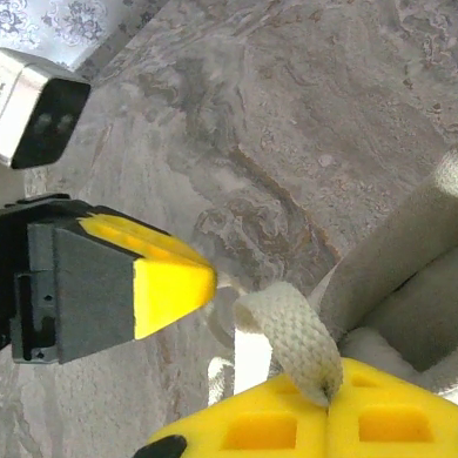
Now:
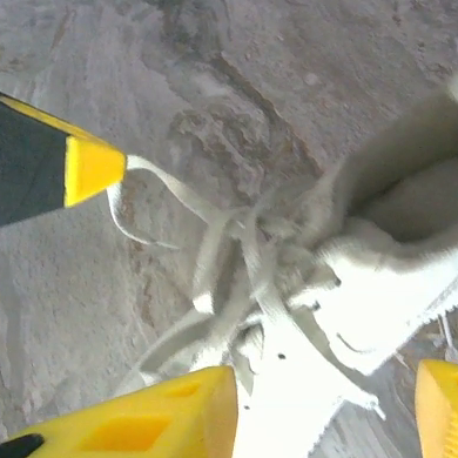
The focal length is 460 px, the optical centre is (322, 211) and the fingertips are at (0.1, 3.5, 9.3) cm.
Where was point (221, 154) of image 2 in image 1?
[242, 252]
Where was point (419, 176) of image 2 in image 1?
[437, 266]
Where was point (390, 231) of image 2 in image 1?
[401, 347]
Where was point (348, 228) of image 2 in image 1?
[347, 349]
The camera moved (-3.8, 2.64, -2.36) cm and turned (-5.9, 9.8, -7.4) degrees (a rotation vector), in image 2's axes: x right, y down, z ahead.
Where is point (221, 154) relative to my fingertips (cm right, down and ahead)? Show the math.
Match in image 1: (242, 252)
Lens distortion: small
Without the rotation = (242, 252) rotated by (5.9, -9.8, 7.4) degrees = (156, 189)
Disparity in x = 156 − 221 = -65 px
Pixels from centre = 156 − 322 = -166 px
Depth = (focal length × move right − pixels from centre × move ahead) / disparity = (460 × (-3.8) − (-166) × (-2.36)) / (-65) = (-1748 − 391.76) / (-65) = -2139.76 / (-65) = 32.9 cm
Right of the camera = (x − centre x) × depth / focal length = (221 − 322) × 32.9 / 460 = -7.2 cm
Down from the camera = (y − centre y) × depth / focal length = (154 − 211) × 32.9 / 460 = -4.1 cm
Offset = (right, down, depth) − fingertips = (-7.2, -4.1, 32.9) − (0.1, 3.5, 9.3) = (-7.3, -7.6, 23.6) cm
Is that point where the fingertips would close? no
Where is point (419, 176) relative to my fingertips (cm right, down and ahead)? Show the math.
Match in image 1: (437, 266)
Lens distortion: small
Without the rotation = (437, 266) rotated by (5.9, -9.8, 7.4) degrees = (351, 226)
Disparity in x = 351 − 419 = -68 px
Pixels from centre = 351 − 322 = 29 px
Depth = (focal length × move right − pixels from centre × move ahead) / disparity = (460 × (-3.8) − 29 × (-2.36)) / (-68) = (-1748 − (-68.44)) / (-68) = -1679.56 / (-68) = 24.7 cm
Right of the camera = (x − centre x) × depth / focal length = (419 − 322) × 24.7 / 460 = 5.2 cm
Down from the camera = (y − centre y) × depth / focal length = (176 − 211) × 24.7 / 460 = -1.9 cm
Offset = (right, down, depth) − fingertips = (5.2, -1.9, 24.7) − (0.1, 3.5, 9.3) = (5.1, -5.4, 15.4) cm
Is that point where the fingertips would close? no
